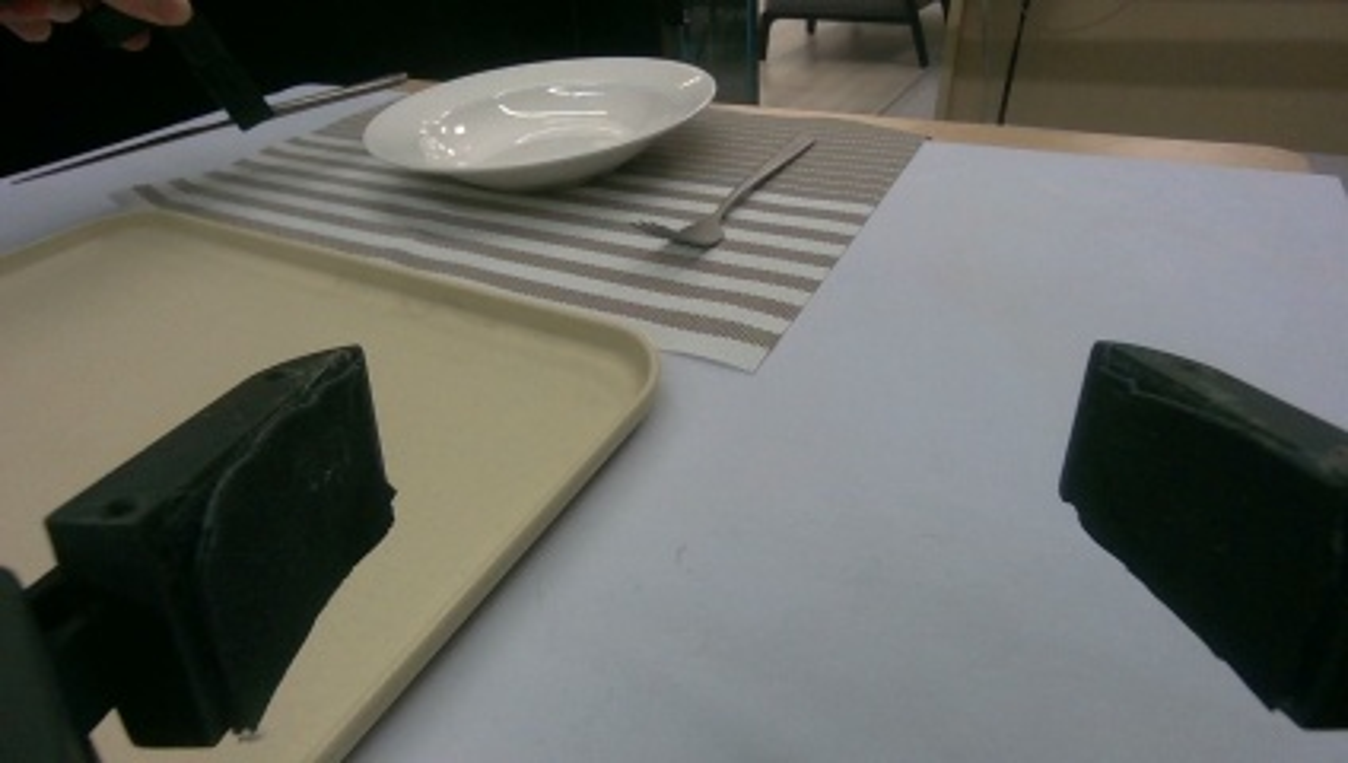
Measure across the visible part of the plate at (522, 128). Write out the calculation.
Real size ~ 19.1 cm
Opposite edges: (368, 147), (702, 105)
Size in the image = sqrt((702 - 368)**2 + (147 - 105)**2) = 337 px
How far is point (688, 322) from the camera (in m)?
0.28
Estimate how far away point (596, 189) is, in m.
0.40
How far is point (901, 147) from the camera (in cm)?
41.3
